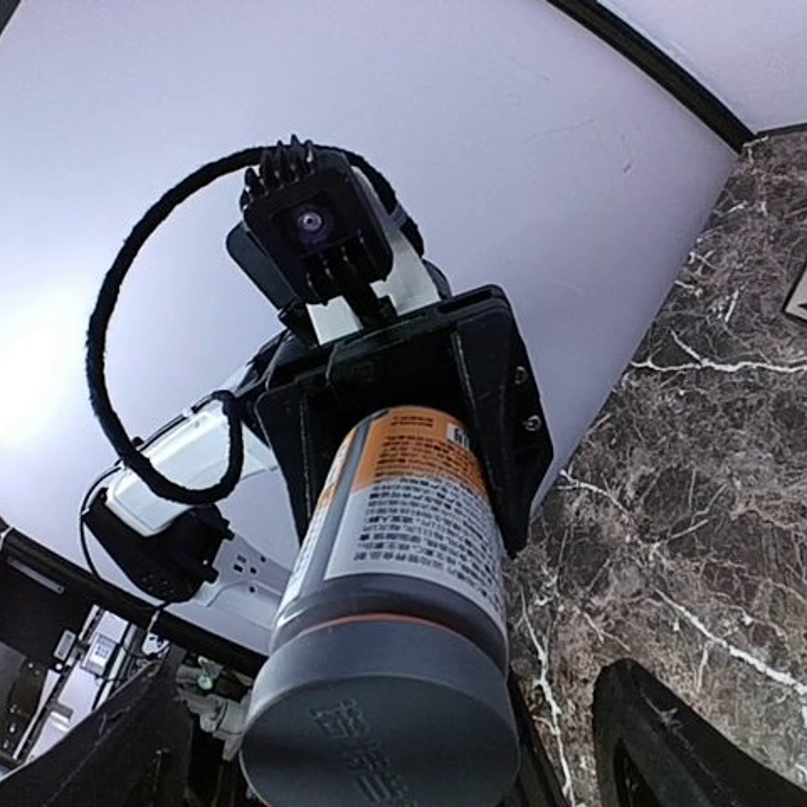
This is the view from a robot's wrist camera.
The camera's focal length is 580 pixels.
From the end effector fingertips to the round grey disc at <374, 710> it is 1 cm.
